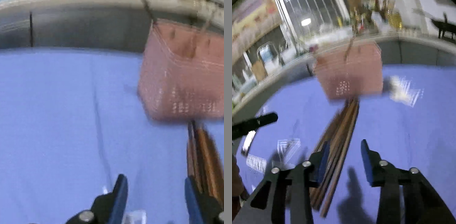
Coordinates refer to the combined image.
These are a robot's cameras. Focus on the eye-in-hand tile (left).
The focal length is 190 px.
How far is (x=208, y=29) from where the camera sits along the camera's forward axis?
75.3 centimetres

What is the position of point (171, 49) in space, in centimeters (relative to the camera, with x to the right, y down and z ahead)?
(9.0, -10.3, 28.0)

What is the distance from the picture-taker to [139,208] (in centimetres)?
17.3

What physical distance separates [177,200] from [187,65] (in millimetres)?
155

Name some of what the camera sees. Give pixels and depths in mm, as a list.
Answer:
- blue cloth-covered table (31, 115): 254 mm
- grey counter (92, 6): 572 mm
- blurred pink perforated plastic basket (192, 79): 217 mm

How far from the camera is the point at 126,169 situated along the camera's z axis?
0.21 metres

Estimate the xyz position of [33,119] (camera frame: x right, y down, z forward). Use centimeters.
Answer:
(-11.1, 0.8, 24.9)

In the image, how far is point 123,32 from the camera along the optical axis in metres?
0.70

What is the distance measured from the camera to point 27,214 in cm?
15.6

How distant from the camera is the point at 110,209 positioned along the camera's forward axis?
0.260 feet

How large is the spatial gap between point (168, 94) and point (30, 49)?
0.52 m

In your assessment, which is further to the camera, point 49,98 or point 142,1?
point 142,1

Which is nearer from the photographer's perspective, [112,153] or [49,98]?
[112,153]

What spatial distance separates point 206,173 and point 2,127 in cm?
28.1

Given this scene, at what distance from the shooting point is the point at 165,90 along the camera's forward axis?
0.23m

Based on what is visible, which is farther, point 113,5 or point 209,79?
point 113,5

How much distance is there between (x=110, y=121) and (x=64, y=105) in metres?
0.07

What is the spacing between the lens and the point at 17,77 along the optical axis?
1.066ft
